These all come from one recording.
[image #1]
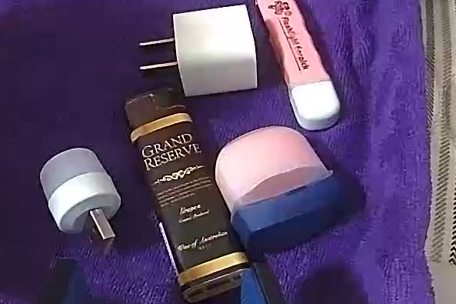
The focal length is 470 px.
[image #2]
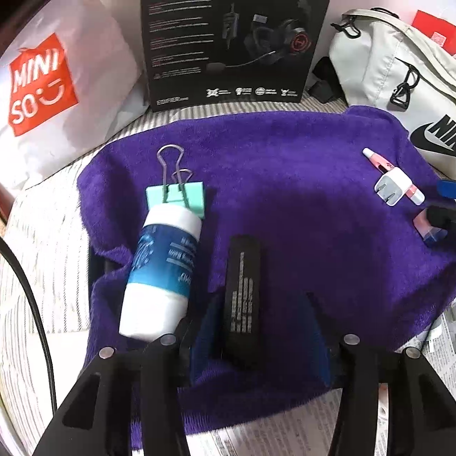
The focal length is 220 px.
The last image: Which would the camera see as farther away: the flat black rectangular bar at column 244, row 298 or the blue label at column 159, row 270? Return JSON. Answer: {"value": "flat black rectangular bar"}
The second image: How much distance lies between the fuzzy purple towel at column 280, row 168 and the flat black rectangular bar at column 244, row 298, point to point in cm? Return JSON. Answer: {"value_cm": 12.0}
